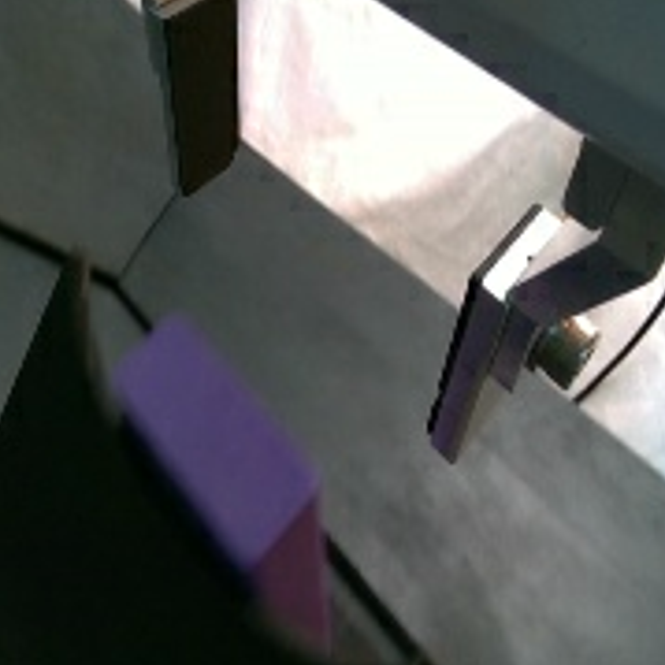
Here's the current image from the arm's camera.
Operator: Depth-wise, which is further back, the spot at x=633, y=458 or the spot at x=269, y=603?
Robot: the spot at x=633, y=458
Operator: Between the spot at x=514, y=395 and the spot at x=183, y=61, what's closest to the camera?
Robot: the spot at x=183, y=61
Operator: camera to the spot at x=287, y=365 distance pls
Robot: 16.9 inches
